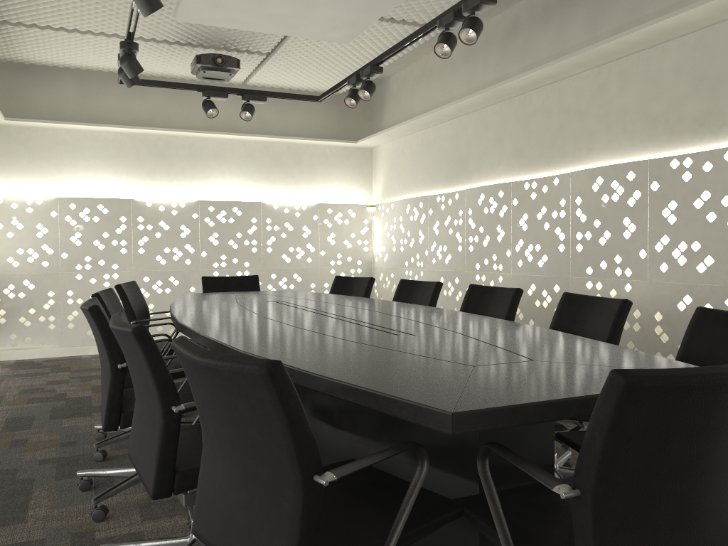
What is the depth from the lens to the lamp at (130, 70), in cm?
364.7
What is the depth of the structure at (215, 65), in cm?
478.6
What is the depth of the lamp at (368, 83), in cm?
395.4
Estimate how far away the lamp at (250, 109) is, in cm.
459.1
